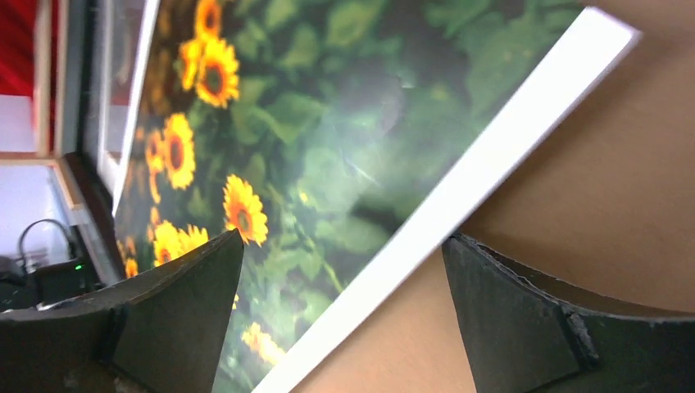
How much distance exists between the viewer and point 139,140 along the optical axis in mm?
319

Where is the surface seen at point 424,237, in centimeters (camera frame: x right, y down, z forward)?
(3.2, 1.6, 14.5)

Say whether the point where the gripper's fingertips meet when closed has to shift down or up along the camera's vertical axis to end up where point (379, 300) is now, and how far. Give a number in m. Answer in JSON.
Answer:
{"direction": "down", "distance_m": 0.031}

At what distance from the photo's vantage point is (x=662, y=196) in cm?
10.8

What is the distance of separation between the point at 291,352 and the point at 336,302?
0.06 meters

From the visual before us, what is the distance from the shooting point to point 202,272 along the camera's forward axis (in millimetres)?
107

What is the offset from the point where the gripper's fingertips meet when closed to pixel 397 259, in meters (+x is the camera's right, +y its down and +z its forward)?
(0.024, 0.010, 0.006)

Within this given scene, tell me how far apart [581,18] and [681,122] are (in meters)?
0.04

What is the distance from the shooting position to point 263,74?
0.19 meters

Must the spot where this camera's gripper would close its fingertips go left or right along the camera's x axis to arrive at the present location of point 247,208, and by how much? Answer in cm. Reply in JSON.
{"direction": "left", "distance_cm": 5.7}

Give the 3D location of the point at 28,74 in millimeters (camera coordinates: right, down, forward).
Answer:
(-470, -183, 520)

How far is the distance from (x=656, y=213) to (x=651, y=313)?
0.06 metres

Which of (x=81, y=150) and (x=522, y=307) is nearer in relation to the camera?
(x=522, y=307)

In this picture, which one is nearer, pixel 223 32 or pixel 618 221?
pixel 618 221

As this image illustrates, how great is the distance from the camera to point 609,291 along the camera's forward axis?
0.388 ft

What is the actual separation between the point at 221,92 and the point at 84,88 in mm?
426

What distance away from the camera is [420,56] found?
0.13 m

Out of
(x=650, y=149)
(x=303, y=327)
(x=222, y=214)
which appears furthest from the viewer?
(x=222, y=214)

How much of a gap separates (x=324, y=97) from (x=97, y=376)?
13.6 cm

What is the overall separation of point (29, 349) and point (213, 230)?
196mm

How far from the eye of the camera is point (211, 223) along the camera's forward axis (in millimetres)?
241

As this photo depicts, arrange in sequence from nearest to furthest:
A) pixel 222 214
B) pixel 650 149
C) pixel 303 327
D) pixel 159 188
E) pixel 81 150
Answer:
pixel 650 149 → pixel 303 327 → pixel 222 214 → pixel 159 188 → pixel 81 150

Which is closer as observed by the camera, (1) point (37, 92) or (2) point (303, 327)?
(2) point (303, 327)

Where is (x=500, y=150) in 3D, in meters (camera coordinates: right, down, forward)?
(0.053, -0.016, 0.121)

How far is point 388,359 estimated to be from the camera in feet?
0.60

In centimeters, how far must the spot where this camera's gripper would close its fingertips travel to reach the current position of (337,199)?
2.7

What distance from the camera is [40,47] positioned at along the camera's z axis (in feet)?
1.66
